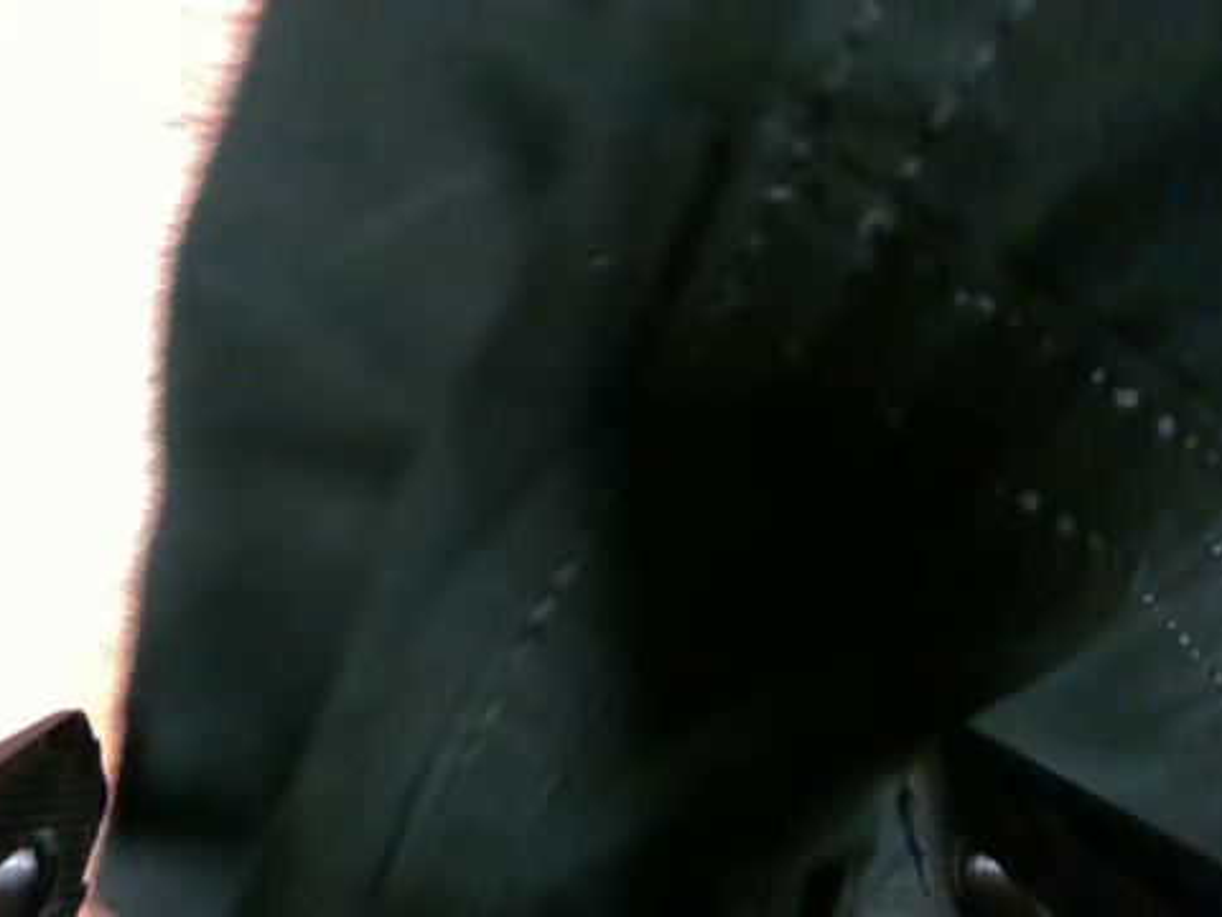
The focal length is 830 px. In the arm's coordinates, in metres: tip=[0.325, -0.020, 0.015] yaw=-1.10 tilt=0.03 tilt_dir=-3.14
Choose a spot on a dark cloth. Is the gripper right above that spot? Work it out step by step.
Dark cloth: pixel (742, 419)
Spot straight below the gripper: (503, 655)
Error right in the image ~ 0.029 m
Error up in the image ~ 0.032 m
Image right, in the arm's axes = (cos(yaw), sin(yaw)) = (cos(-1.10), sin(-1.10)) = (0.454, -0.891)
Image up, in the arm's axes = (-sin(yaw), cos(yaw)) = (0.891, 0.454)
Move = error right * image right + error up * image up = 0.029 * (0.454, -0.891) + 0.032 * (0.891, 0.454) = (0.042, -0.011) m
Target = tip + move = (0.325, -0.020) + (0.042, -0.011) = (0.367, -0.031) m
Length of the move = sqrt(0.042**2 + (-0.011)**2) = 0.043 m
Lined up (within 0.02 m)? 0.043 >= 0.02, so no
